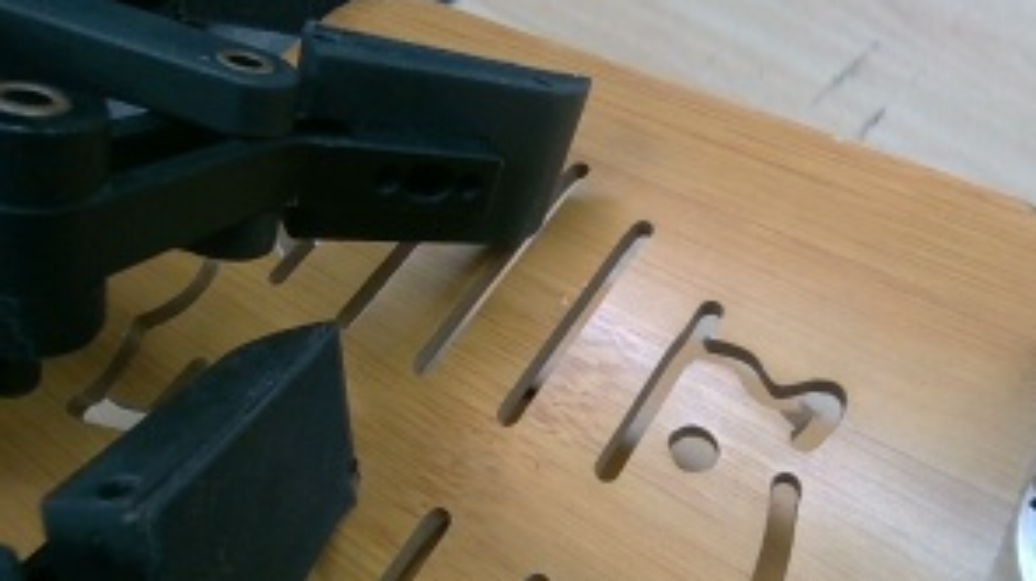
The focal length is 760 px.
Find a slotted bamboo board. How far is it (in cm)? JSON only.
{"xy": [712, 540], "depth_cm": 8.0}
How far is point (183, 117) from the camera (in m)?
0.062
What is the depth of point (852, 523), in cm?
7.9
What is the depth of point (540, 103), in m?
0.085
